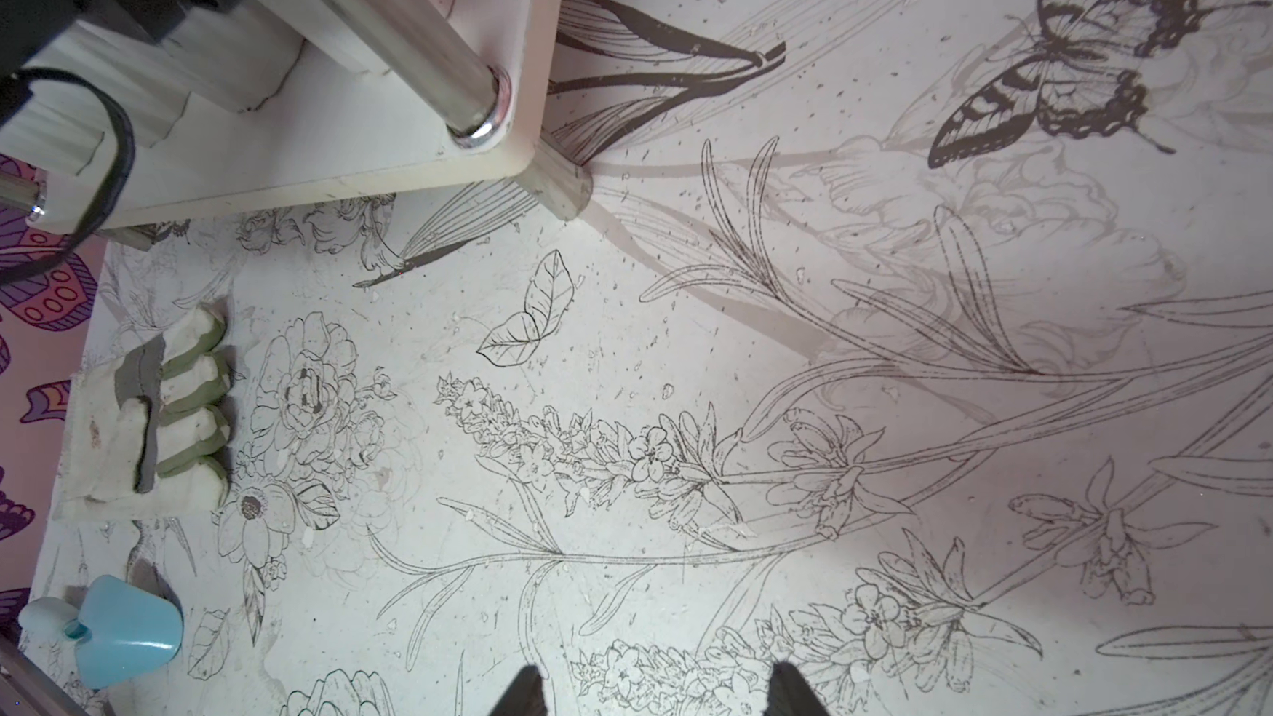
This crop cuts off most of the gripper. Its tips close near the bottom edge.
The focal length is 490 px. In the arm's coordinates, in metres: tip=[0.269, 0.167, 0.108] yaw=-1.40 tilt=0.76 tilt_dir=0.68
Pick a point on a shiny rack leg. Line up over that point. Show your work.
Shiny rack leg: at (420, 55)
Spot straight below the gripper: (768, 607)
Offset right in the image ≈ -0.082 m
Offset up in the image ≈ 0.166 m
Image right, in the arm's axes = (cos(yaw), sin(yaw)) = (cos(-1.40), sin(-1.40)) = (0.170, -0.985)
Image up, in the arm's axes = (-sin(yaw), cos(yaw)) = (0.985, 0.170)
Move = offset right × image right + offset up × image up = -0.082 × (0.170, -0.985) + 0.166 × (0.985, 0.170) = (0.150, 0.109) m
Goal = tip + move = (0.269, 0.167) + (0.150, 0.109) = (0.419, 0.276) m
Length of the move = √(0.150² + 0.109²) = 0.185 m
Lined up to begin with (within 0.02 m)? 0.185 ≥ 0.02, so no
